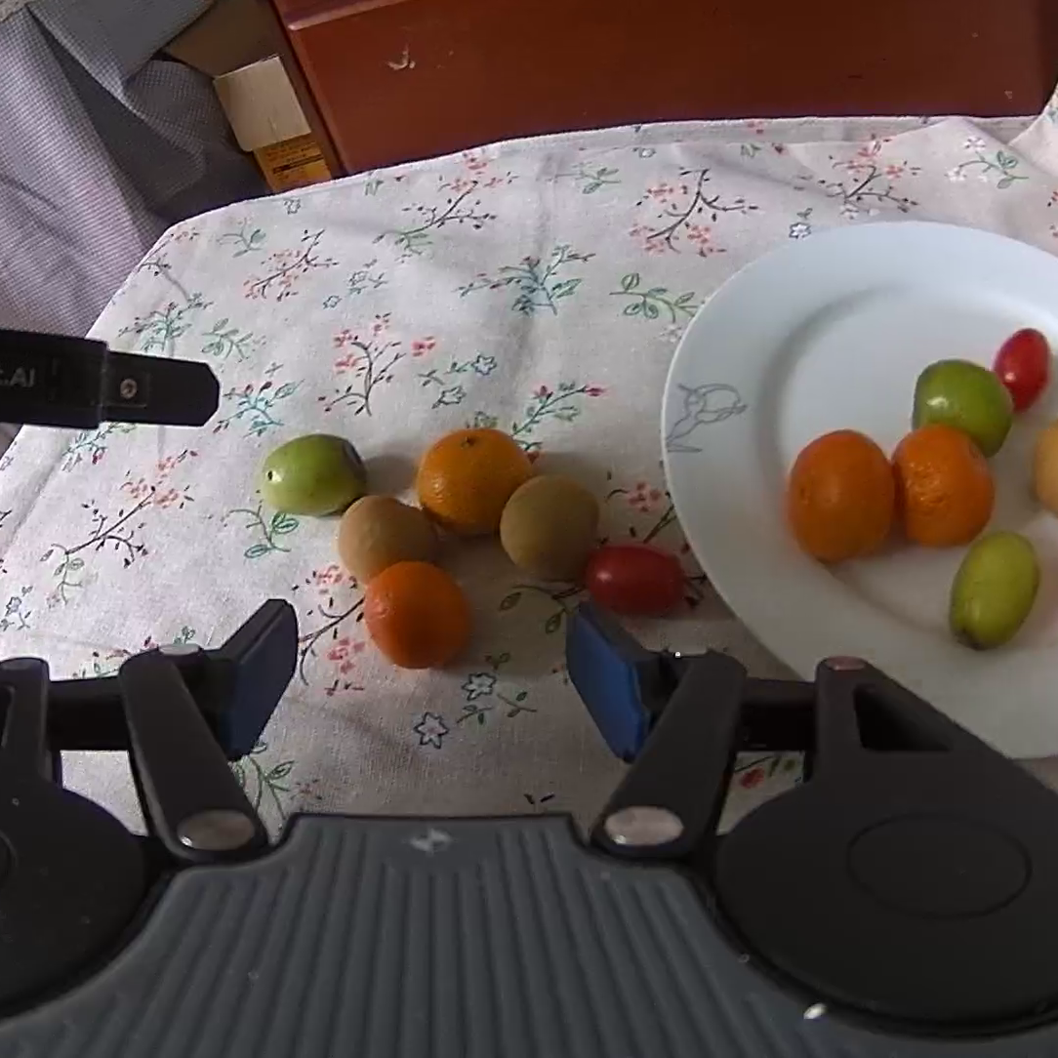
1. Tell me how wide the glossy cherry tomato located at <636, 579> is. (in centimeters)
About 1.9 cm.
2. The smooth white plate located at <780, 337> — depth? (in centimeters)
About 22.5 cm.
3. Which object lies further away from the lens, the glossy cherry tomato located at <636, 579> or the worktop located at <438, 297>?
The worktop.
